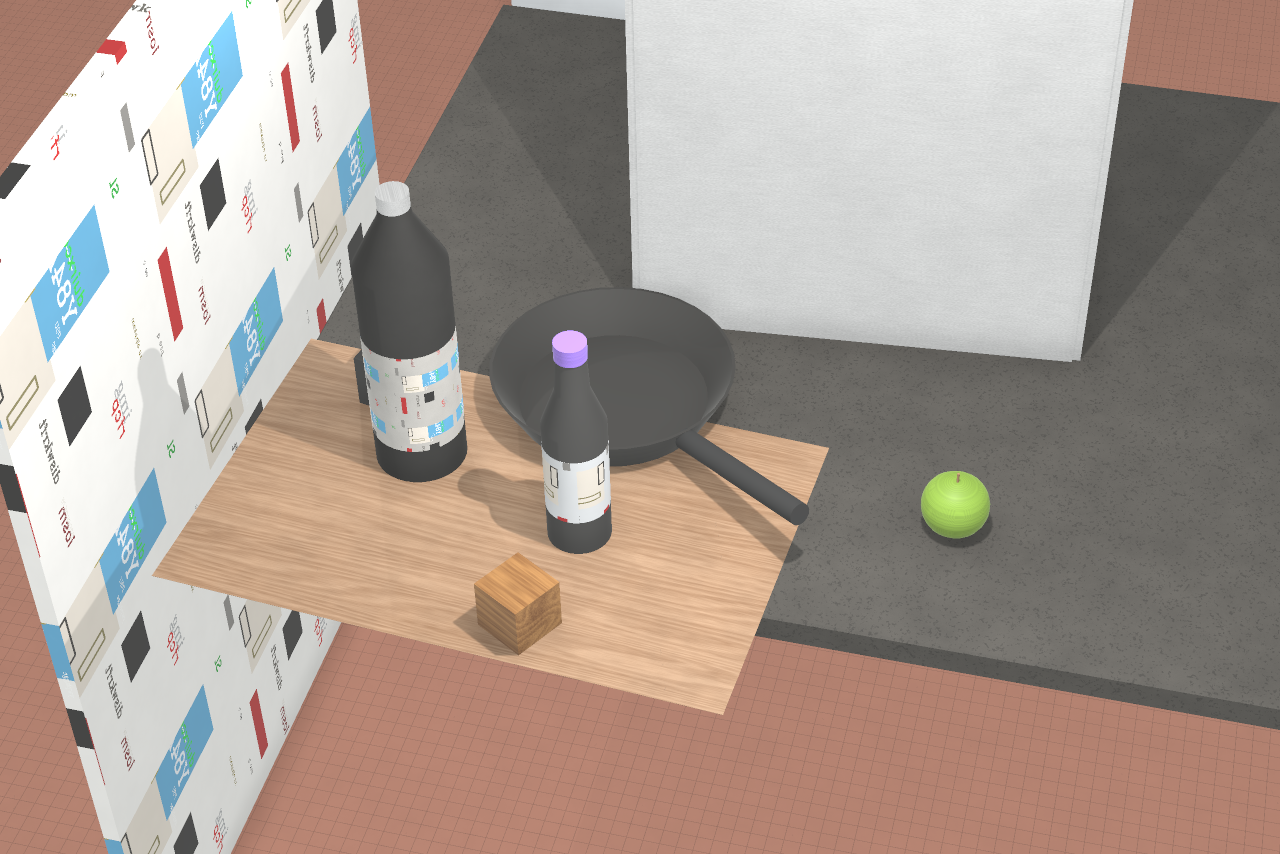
> If I'm looking through this camera, how far away is the block at x=518, y=603? A rough figure will do.
I'd estimate 6 ft.
> Can you tell if the bottle at x=409, y=342 is more than 3 ft away from the camera?
Yes.
> What's the depth to the pan at x=635, y=379? A rough figure will do.
I'd estimate 7 ft.
> Give an estimate of the distance between the point at x=622, y=387 and the bottle at x=409, y=342. A rough figure will do.
It comes to 1 ft.
> Which has the larger distance to the camera, the point at x=921, y=507 or the point at x=135, y=755?
The point at x=135, y=755 is further.
